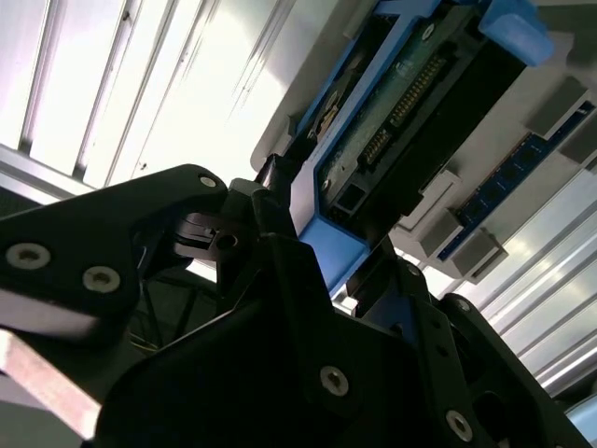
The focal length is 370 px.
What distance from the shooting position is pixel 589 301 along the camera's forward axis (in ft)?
1.114

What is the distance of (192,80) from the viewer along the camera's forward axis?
246mm

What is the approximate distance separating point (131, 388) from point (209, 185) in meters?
0.062

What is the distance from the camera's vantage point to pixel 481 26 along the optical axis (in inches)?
3.40

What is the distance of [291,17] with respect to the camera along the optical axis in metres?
0.227

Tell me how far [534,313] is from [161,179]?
37.4cm

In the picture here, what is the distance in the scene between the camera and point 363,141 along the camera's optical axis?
11.5 cm

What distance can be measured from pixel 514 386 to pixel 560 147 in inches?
9.16

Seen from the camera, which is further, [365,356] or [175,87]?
[175,87]

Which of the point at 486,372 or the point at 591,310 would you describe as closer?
the point at 486,372

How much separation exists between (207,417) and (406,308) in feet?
0.197

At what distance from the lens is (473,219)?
265mm

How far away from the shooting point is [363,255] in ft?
0.387

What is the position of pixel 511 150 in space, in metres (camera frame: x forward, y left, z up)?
(0.259, -0.152, 0.051)

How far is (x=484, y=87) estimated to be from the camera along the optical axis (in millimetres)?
96

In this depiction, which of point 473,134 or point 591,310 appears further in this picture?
point 591,310

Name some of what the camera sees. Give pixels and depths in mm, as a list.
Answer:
- disk (409, 102): 103 mm

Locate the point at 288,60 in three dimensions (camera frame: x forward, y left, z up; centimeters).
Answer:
(23.9, 0.5, 10.5)
